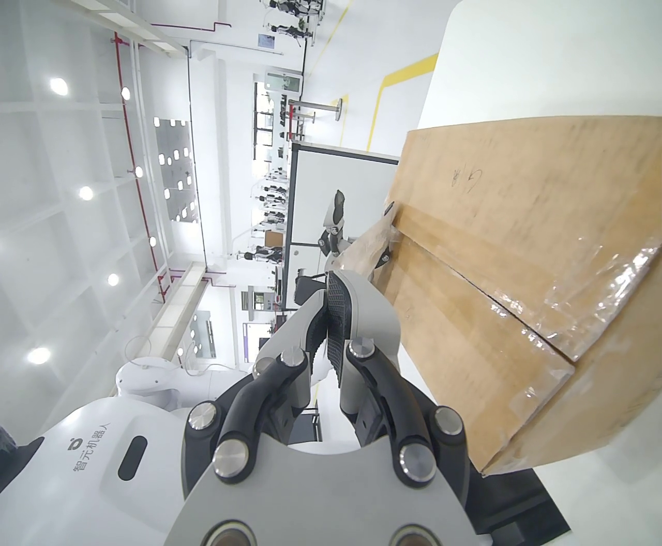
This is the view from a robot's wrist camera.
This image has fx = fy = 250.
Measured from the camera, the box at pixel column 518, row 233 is 16.9 cm away.
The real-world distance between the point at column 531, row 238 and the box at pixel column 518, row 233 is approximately 1.0 cm.
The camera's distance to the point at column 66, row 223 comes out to 354.9 cm.
